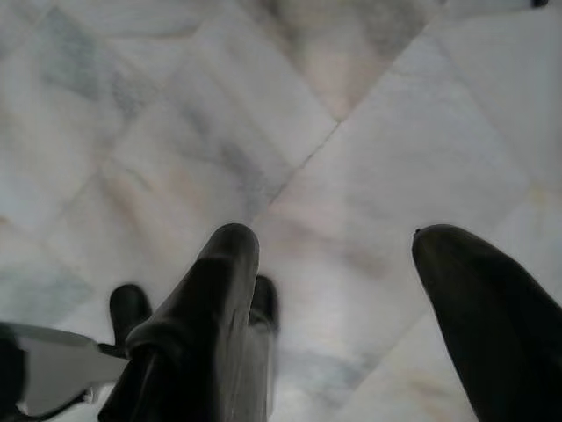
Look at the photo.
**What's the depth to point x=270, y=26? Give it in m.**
approximately 0.607 m

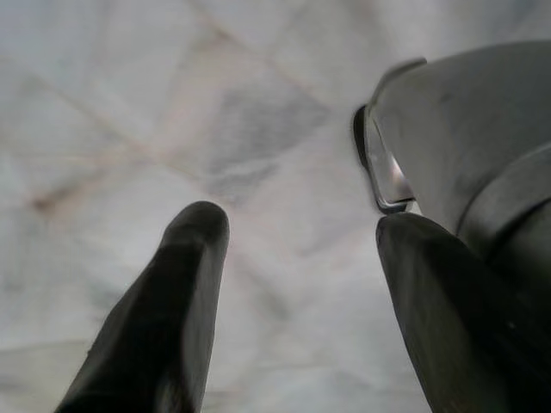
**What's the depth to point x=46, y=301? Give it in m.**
approximately 0.860 m

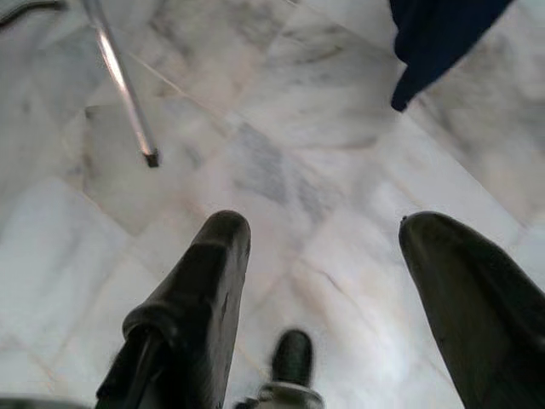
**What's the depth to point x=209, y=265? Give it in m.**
approximately 0.068 m

